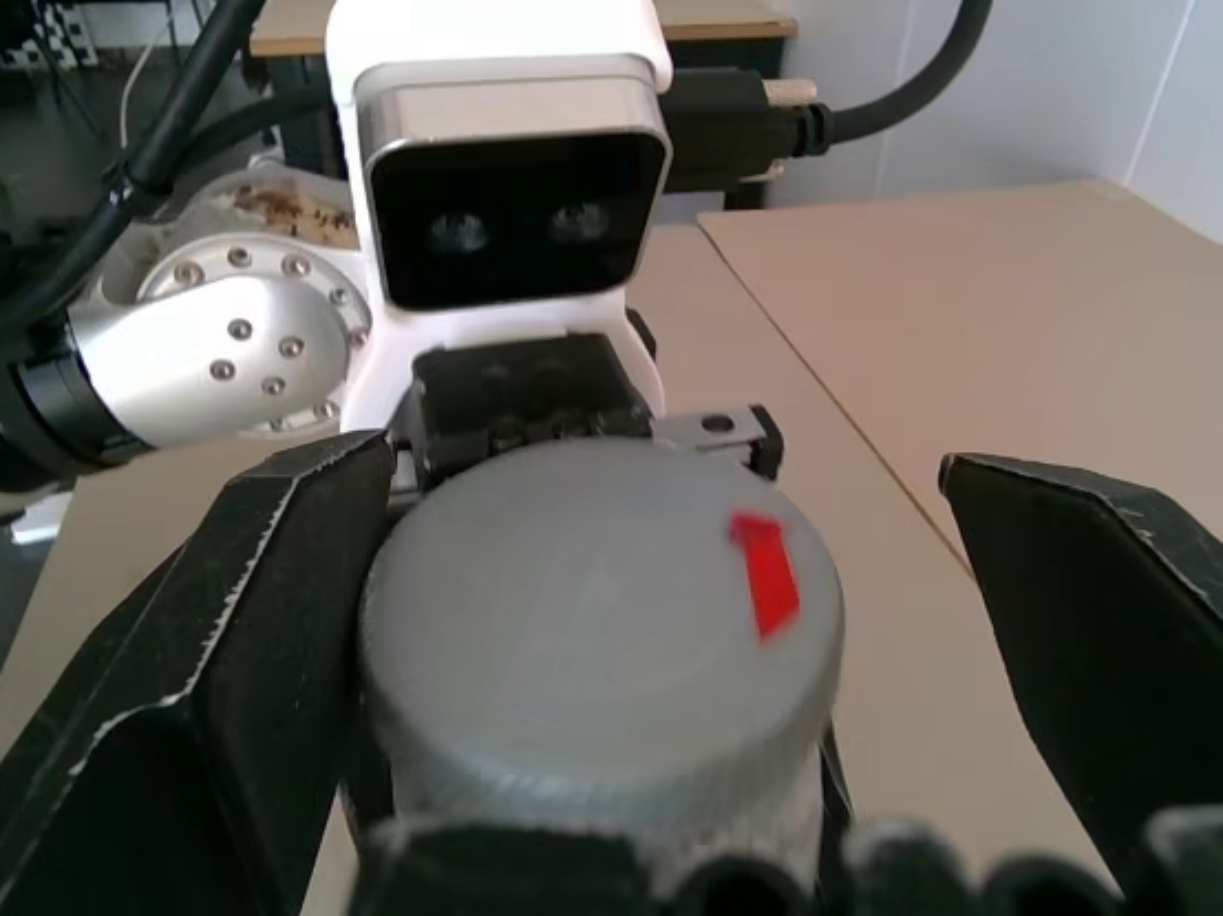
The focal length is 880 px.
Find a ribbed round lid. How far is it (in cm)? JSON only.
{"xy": [570, 663], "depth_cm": 7.8}
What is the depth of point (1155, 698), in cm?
6.8
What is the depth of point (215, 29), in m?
0.125
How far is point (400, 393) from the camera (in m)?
0.155
